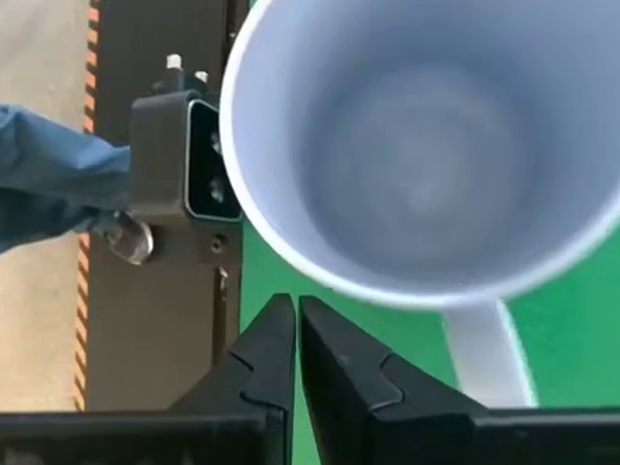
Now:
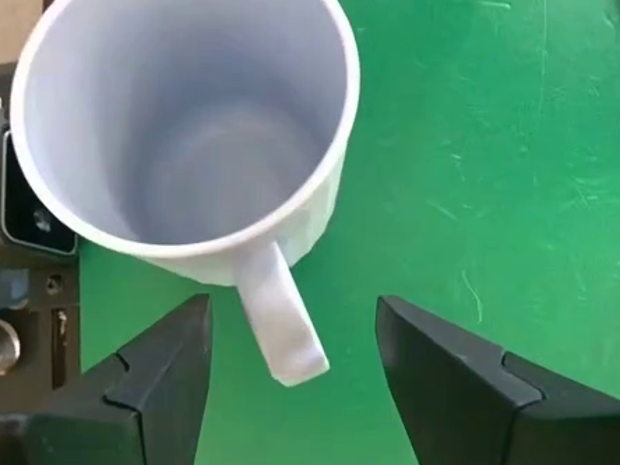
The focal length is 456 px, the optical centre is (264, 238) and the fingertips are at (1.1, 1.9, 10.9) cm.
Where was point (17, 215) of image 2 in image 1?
[197, 188]
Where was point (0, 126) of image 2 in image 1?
[186, 95]
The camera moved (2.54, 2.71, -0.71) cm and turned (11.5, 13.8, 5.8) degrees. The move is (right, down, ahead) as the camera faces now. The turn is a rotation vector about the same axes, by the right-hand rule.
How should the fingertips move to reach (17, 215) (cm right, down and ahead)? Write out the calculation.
In image 1: (197, 188)
Lens distortion: small
Without the rotation = (197, 188) rotated by (-11.5, -13.8, -5.8) degrees = (78, 293)
Shift in y = 293 − 215 = 78 px
Pixels from centre = 293 − 238 = 55 px
Depth = (focal length × move down − pixels from centre × move ahead) / shift = (456 × 2.71 − 55 × (-0.71)) / 78 = (1235.76 − (-39.05)) / 78 = 1274.81 / 78 = 16.3 cm
Right of the camera = (x − centre x) × depth / focal length = (17 − 264) × 16.3 / 456 = -8.8 cm
Down from the camera = (y − centre y) × depth / focal length = (215 − 238) × 16.3 / 456 = -0.8 cm
From the fingertips = (right, down, depth) − fingertips = (-8.8, -0.8, 16.3) − (1.1, 1.9, 10.9) = (-9.9, -2.7, 5.4) cm
Between the fingers? no
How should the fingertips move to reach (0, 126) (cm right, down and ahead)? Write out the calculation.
In image 1: (186, 95)
Lens distortion: small
Without the rotation = (186, 95) rotated by (-11.5, -13.8, -5.8) degrees = (61, 199)
Shift in y = 199 − 126 = 73 px
Pixels from centre = 199 − 238 = -39 px
Depth = (focal length × move down − pixels from centre × move ahead) / shift = (456 × 2.71 − (-39) × (-0.71)) / 73 = (1235.76 − 27.69) / 73 = 1208.07 / 73 = 16.5 cm
Right of the camera = (x − centre x) × depth / focal length = (0 − 264) × 16.5 / 456 = -9.6 cm
Down from the camera = (y − centre y) × depth / focal length = (126 − 238) × 16.5 / 456 = -4.1 cm
From the fingertips = (right, down, depth) − fingertips = (-9.6, -4.1, 16.5) − (1.1, 1.9, 10.9) = (-10.7, -6.0, 5.6) cm
Between the fingers? no
